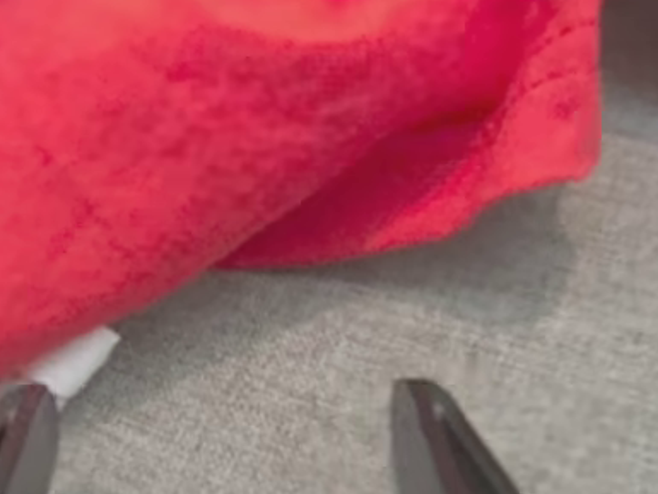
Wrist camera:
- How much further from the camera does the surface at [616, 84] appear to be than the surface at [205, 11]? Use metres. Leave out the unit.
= 0.045
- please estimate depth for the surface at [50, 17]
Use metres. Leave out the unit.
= 0.109
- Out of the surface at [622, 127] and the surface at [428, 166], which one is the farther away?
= surface at [622, 127]
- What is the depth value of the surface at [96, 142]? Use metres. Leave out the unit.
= 0.108
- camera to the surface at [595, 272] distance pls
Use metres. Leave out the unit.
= 0.127
